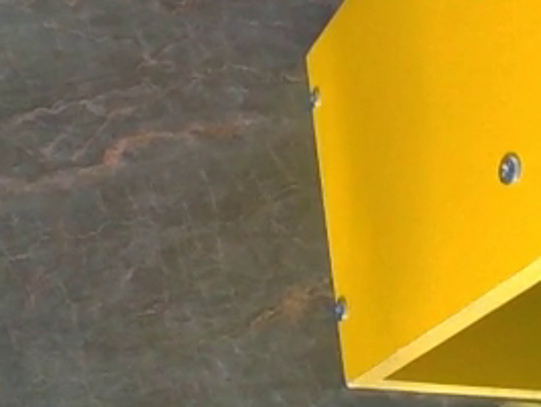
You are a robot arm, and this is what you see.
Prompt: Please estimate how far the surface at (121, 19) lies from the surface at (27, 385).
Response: 20.7 centimetres.

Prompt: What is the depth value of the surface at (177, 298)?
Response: 36.6 centimetres.

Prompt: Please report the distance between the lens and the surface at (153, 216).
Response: 38.2 centimetres.

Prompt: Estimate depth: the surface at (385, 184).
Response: 37.0 centimetres.

